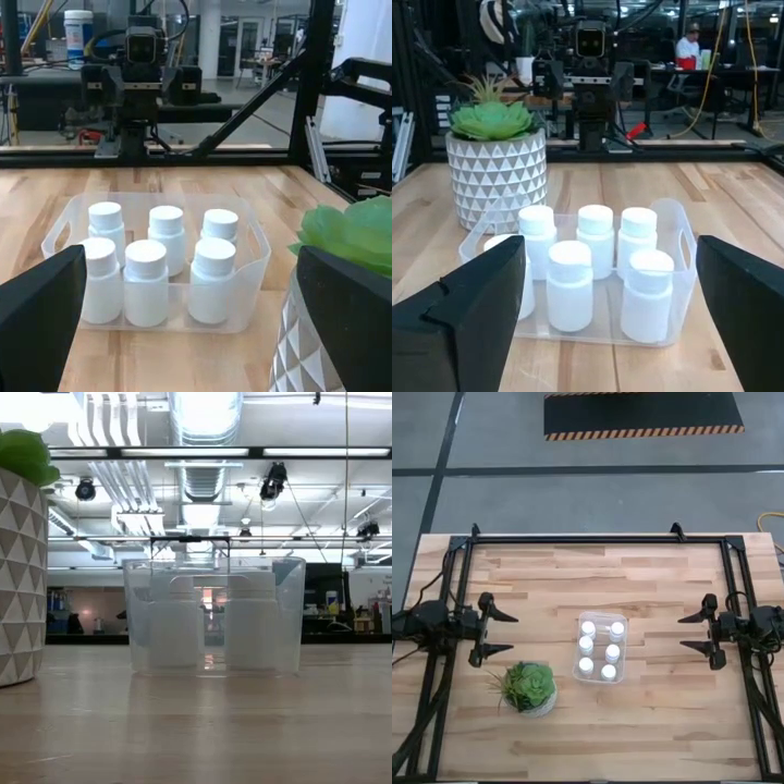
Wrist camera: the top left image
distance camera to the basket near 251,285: 343mm
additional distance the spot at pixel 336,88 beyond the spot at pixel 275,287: 606mm
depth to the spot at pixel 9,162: 772mm
